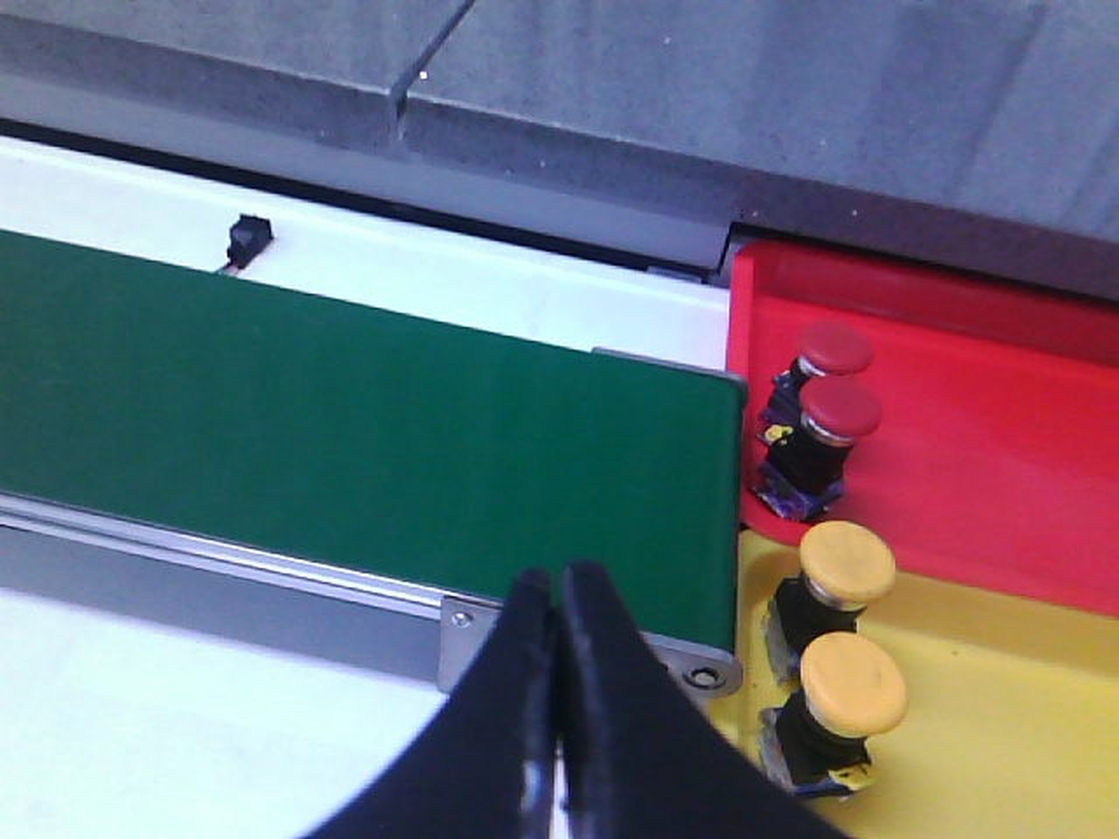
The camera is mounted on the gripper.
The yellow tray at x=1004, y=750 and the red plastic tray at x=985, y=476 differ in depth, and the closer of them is the yellow tray.
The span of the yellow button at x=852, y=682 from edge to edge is 36 mm.
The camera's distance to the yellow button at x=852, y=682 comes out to 307 mm.
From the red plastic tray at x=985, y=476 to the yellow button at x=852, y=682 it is 231 mm.
